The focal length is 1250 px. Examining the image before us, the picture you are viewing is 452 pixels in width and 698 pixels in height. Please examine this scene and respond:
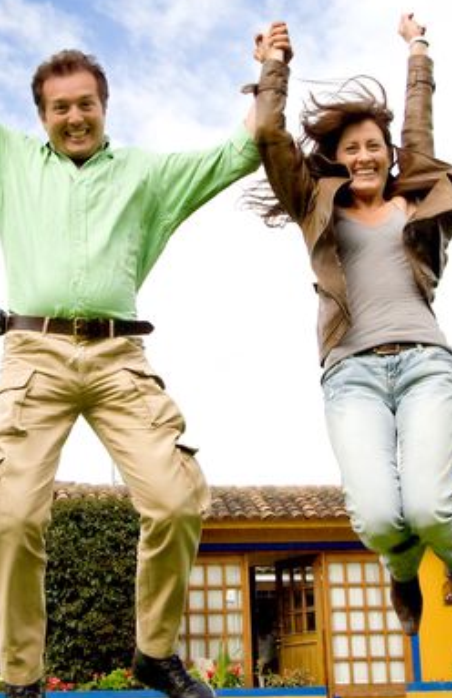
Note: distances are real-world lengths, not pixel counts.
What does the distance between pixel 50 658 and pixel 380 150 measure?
40.8 ft

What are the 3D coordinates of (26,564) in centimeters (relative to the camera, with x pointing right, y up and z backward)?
(-76, -82, -478)

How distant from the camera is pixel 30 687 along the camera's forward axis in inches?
191

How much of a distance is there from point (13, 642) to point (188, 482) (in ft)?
2.99

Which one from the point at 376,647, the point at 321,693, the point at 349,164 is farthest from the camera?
the point at 376,647

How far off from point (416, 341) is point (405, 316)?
0.14 meters

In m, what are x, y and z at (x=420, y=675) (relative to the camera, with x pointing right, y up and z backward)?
(2.93, -4.93, -19.31)

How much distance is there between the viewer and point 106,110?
5.36 m

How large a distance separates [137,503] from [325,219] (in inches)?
58.1

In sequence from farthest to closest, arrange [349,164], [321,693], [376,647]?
[376,647] → [321,693] → [349,164]

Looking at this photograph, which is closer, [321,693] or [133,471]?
[133,471]

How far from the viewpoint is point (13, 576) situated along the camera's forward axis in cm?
477

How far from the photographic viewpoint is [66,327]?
16.2 ft

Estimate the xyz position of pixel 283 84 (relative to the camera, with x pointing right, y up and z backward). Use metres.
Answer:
(0.25, 1.13, -5.30)

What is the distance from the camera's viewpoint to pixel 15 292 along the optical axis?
199 inches

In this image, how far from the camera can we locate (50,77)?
17.0 ft

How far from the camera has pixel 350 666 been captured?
1928 cm

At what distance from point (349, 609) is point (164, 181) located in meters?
15.2

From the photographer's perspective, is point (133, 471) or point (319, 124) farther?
point (319, 124)

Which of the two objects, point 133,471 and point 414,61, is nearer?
point 133,471

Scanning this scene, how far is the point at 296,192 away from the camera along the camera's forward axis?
5.43 metres

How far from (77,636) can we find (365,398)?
40.8ft

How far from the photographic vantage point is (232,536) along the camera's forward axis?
64.6 feet
